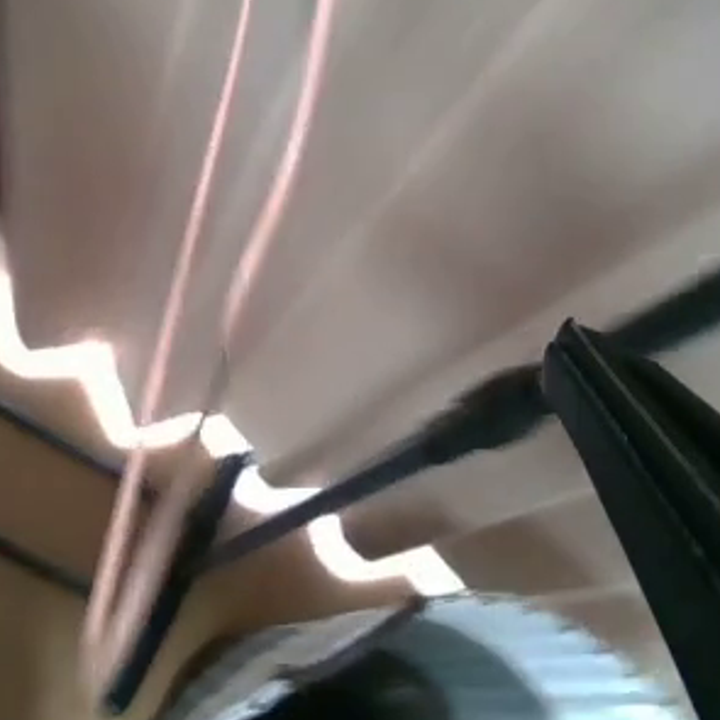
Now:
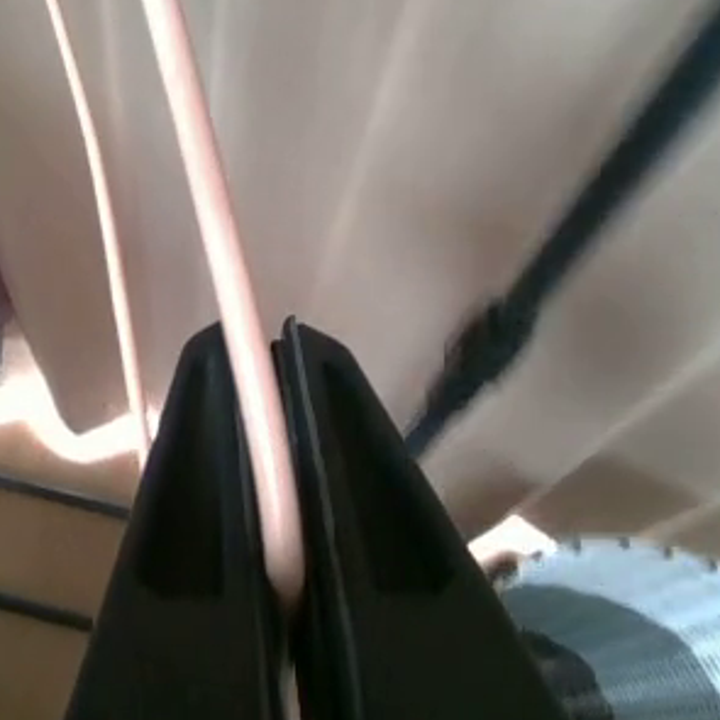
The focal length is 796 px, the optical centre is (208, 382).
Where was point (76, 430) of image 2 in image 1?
[28, 344]
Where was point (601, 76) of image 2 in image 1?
[673, 170]
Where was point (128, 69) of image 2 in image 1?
[211, 9]
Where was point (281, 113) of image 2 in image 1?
[350, 104]
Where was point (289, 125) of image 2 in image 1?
[353, 118]
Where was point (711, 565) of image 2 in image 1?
[600, 647]
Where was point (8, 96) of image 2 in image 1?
out of view
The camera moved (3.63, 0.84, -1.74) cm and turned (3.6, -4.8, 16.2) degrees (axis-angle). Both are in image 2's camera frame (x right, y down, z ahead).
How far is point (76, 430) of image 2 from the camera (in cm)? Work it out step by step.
In image 1: (28, 344)
Lens distortion: small
With the camera's turn undone = (28, 344) rotated by (-3.6, 4.8, -16.2) degrees = (100, 435)
Parallax in x = 100 − 76 = 24 px
Pixels from centre = 100 − 208 = -108 px
Depth = (focal length × move right − pixels from centre × move ahead) / parallax = (796 × 3.63 − (-108) × (-1.74)) / 24 = (2889.48 − 187.92) / 24 = 2701.56 / 24 = 112.6 cm
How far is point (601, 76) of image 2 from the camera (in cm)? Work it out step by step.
In image 1: (673, 170)
Lens distortion: small
With the camera's turn undone = (673, 170) rotated by (-3.6, 4.8, -16.2) degrees = (681, 79)
Parallax in x = 681 − 601 = 80 px
Pixels from centre = 681 − 208 = 473 px
Depth = (focal length × move right − pixels from centre × move ahead) / parallax = (796 × 3.63 − 473 × (-1.74)) / 80 = (2889.48 − (-823.02)) / 80 = 3712.5 / 80 = 46.4 cm
